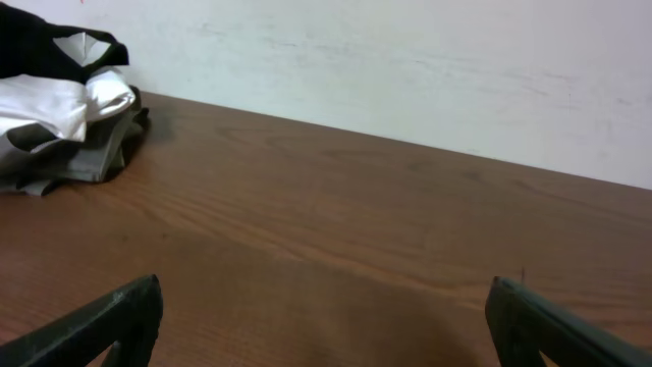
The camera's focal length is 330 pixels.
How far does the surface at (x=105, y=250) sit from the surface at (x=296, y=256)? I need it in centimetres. 19.1
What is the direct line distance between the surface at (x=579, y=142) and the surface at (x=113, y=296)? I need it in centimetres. 65.4
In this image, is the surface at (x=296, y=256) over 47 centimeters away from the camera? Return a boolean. False
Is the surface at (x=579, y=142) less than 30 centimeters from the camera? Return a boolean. False
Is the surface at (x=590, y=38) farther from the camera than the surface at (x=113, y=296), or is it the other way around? surface at (x=590, y=38)
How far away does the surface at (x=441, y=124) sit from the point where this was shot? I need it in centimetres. 57.6
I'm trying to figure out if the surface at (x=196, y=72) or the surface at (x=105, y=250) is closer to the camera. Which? surface at (x=105, y=250)
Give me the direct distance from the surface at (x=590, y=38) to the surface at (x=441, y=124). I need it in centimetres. 23.0
